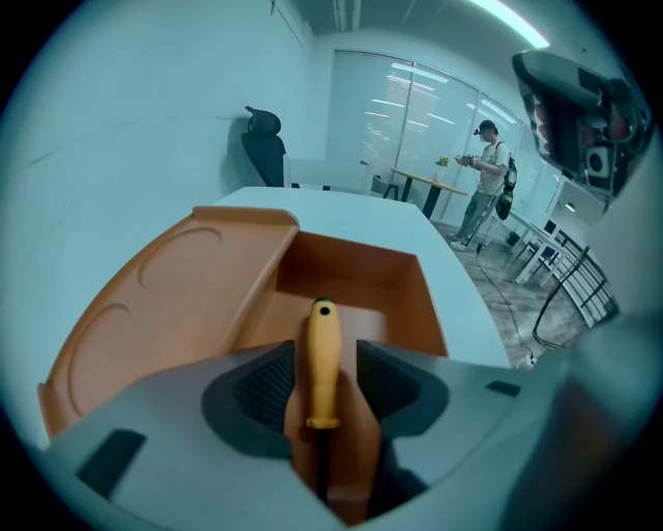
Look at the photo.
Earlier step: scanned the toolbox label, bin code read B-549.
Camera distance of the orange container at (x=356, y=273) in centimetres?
16.8 centimeters.

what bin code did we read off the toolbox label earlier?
The bin code was B-549.

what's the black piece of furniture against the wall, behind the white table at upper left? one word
Chair

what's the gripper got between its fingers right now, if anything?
It has a screwdriver with a yellow handle between its fingers.

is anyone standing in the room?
Yes, there's a person standing in the background on the right.

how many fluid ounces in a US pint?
16 fluid ounces

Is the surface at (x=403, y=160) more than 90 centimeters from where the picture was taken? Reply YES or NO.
YES.

